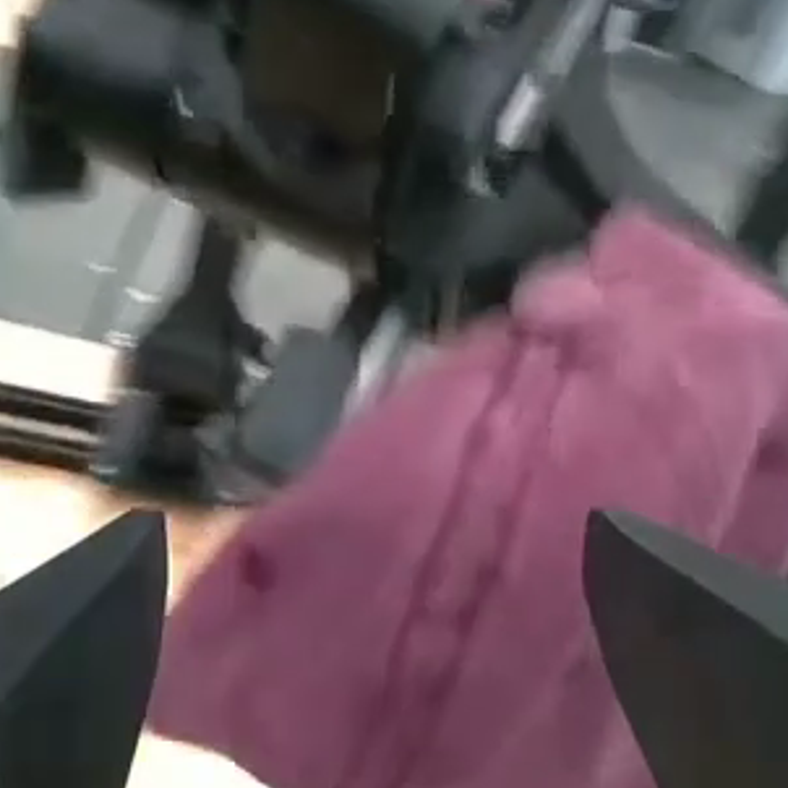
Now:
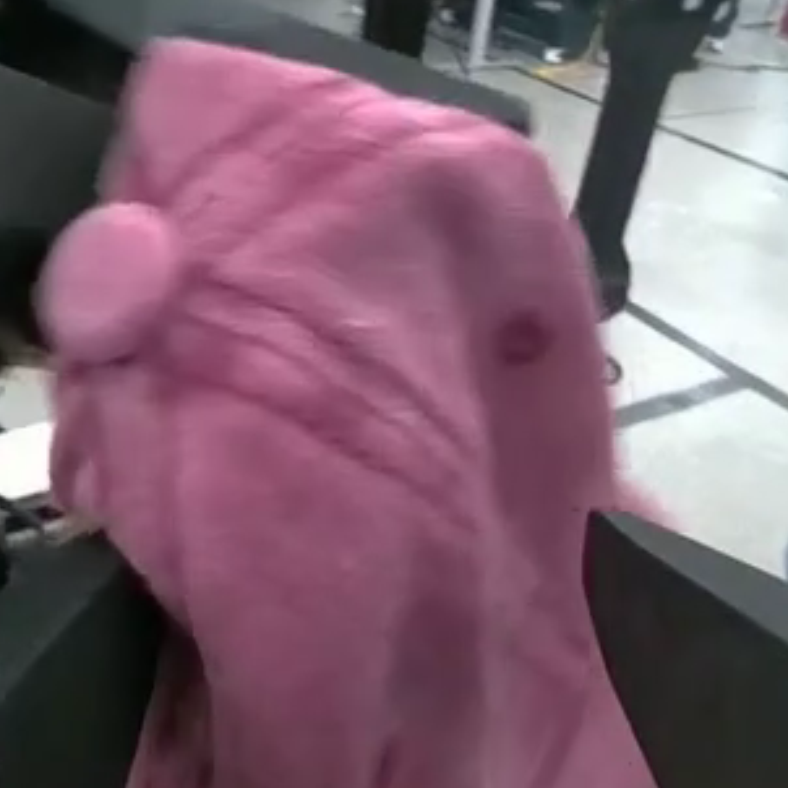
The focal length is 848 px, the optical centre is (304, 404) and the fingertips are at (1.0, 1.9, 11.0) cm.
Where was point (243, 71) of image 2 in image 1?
[661, 242]
